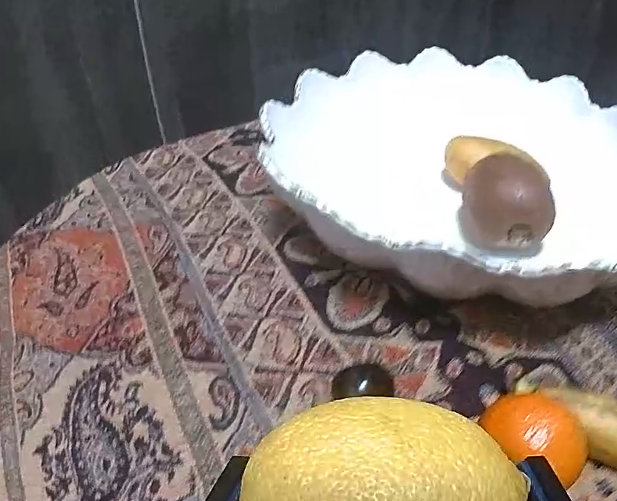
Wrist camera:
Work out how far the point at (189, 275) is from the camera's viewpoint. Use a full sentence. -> The camera is separated from the point at (189, 275) by 29.2 cm.
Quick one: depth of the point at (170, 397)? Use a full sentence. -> Seen from the camera, the point at (170, 397) lies at a depth of 22.3 cm.
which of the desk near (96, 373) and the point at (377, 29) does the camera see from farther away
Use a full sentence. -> Looking at the desk near (96, 373) and the point at (377, 29), the one further back is the point at (377, 29).
